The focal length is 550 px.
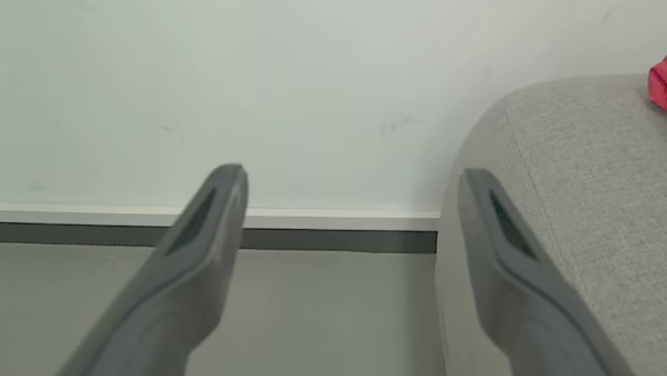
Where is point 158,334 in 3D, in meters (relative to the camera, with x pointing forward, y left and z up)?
(0.075, 0.024, -0.020)

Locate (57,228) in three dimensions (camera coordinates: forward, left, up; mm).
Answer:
(792, 397, -57)

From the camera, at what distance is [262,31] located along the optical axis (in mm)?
600

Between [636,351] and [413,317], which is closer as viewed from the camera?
[636,351]

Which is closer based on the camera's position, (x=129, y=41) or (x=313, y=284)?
(x=129, y=41)

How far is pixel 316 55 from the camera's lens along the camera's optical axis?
24.07 inches

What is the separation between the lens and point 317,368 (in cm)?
63.6

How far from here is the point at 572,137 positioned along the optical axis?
383mm

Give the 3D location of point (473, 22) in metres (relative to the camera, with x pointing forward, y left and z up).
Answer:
(0.575, -0.153, 0.183)

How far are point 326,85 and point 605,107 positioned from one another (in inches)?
12.83

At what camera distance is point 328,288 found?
2.406 feet

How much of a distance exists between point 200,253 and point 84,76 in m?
0.645

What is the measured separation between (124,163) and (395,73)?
378 mm

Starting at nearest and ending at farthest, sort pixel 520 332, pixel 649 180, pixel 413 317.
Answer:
pixel 520 332 → pixel 649 180 → pixel 413 317

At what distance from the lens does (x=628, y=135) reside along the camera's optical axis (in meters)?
0.364

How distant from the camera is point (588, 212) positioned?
32.4cm

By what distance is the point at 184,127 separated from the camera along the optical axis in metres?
0.683

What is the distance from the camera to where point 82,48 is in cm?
62.7

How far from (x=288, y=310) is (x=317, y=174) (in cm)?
17.9

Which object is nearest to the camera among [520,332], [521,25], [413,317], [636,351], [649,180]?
[520,332]

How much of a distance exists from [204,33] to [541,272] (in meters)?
0.587

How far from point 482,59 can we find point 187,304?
1.887 feet

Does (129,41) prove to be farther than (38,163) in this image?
No
